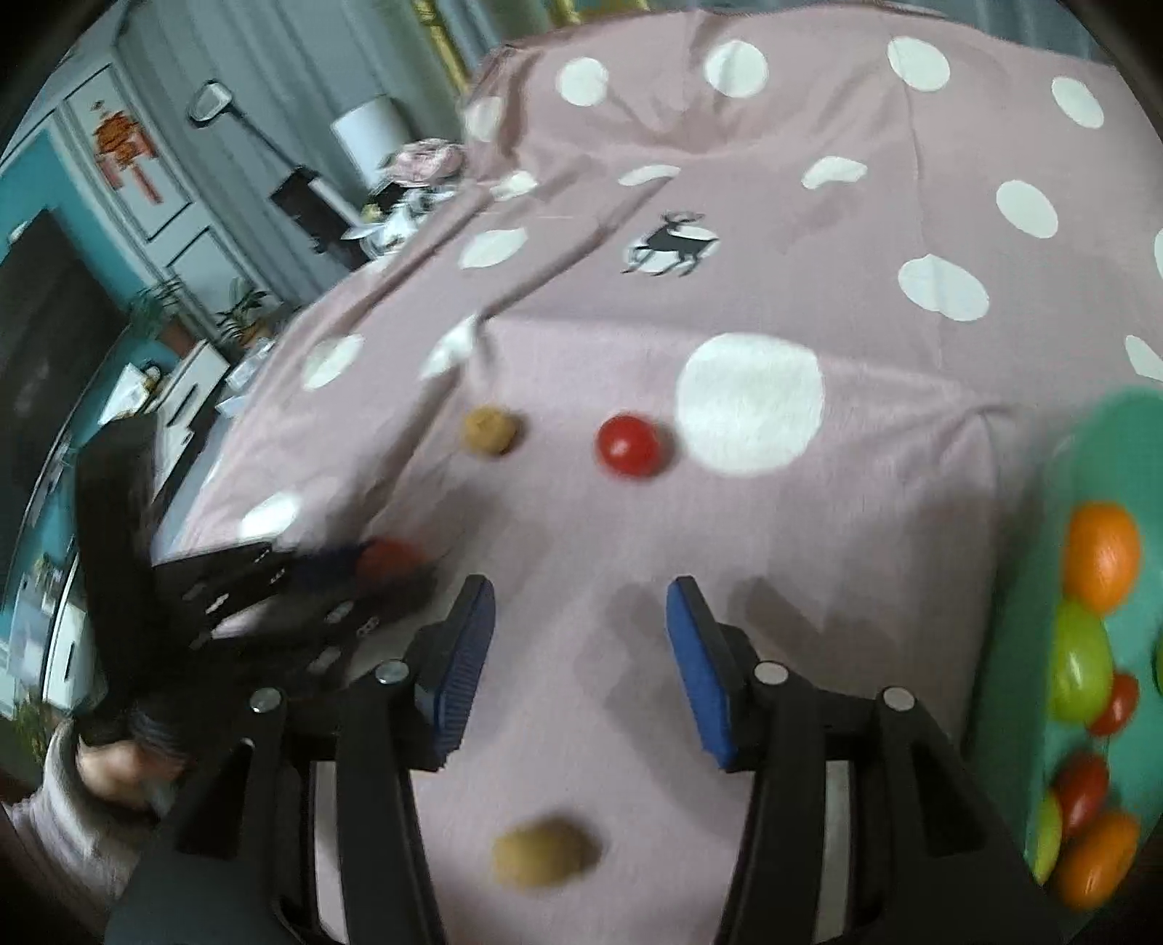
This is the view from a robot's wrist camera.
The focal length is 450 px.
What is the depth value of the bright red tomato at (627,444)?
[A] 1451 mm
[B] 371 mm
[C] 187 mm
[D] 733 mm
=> C
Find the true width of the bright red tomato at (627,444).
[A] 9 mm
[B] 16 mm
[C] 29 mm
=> C
